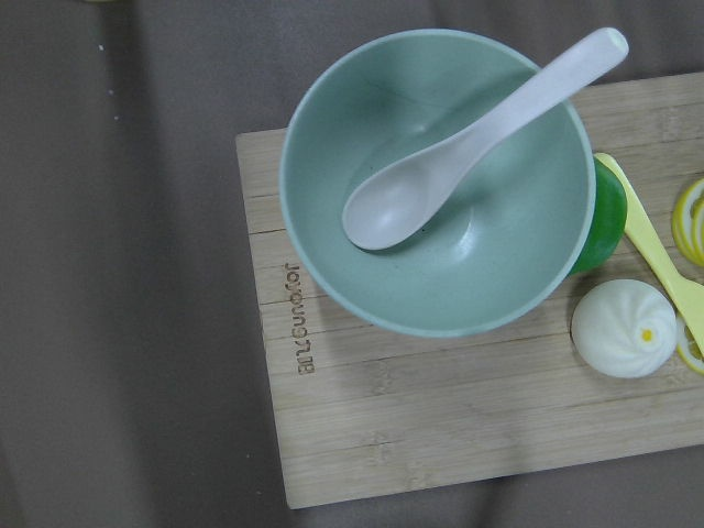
- How far apart are the surface at [74, 264] and the spot at [462, 147] in real space, point to point? Round it. Don't use digits.
- twenty-five centimetres
- How far into the scene is the bamboo board at [364, 419], counting from the camera? Round it. Don't use digits.
- thirty-two centimetres
- From where this photo was taken, how far away is the spot at [462, 147]? Round it. Don't use digits.
- twenty-four centimetres
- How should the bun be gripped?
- Gently, around its sides.
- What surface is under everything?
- Everything rests on a dark, grey-brown surface that looks like cloth.
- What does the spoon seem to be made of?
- The spoon seems to be made of plastic.
